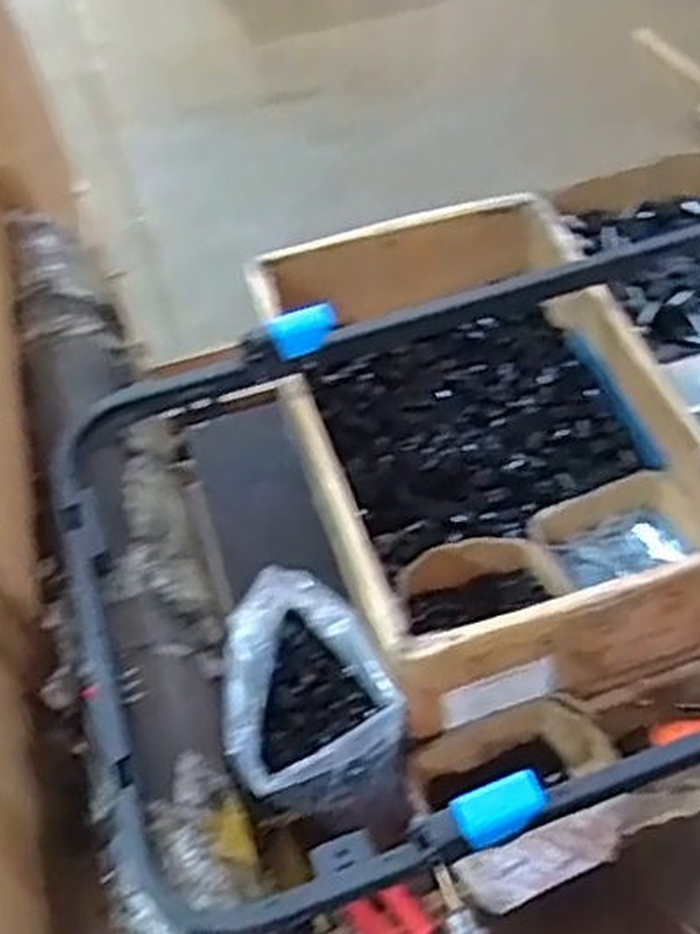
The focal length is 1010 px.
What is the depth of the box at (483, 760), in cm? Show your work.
Endpoints: (427, 805), (595, 723)
Actual size: about 16.5 cm
Size in pixels = sqrt((595 - 427)^2 + (805 - 723)^2) = 187 px
Depth = focal length * actual size / size in pixels = 1010 * 16.5 / 187 = 89.1 cm
